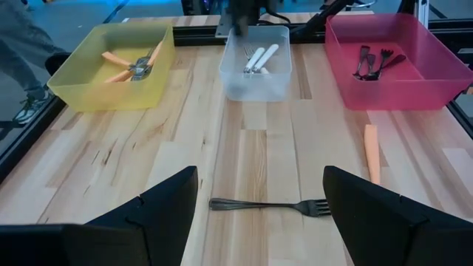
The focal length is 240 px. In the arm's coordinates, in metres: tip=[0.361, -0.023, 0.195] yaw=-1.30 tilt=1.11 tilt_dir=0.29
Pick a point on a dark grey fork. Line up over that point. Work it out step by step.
Dark grey fork: pixel (270, 205)
Spot straight below the gripper: below the image
Offset right in the image ≈ 0.020 m
Offset up in the image ≈ 0.089 m
Image right, in the arm's axes = (cos(yaw), sin(yaw)) = (cos(-1.30), sin(-1.30)) = (0.267, -0.964)
Image up, in the arm's axes = (-sin(yaw), cos(yaw)) = (0.964, 0.267)
Move = offset right × image right + offset up × image up = 0.020 × (0.267, -0.964) + 0.089 × (0.964, 0.267) = (0.091, 0.004) m
Goal = tip + move = (0.361, -0.023) + (0.091, 0.004) = (0.452, -0.019) m
Distance to move = √(0.091² + 0.004²) = 0.091 m
Lined up before moving (within 0.02 m)? 0.091 ≥ 0.02, so no
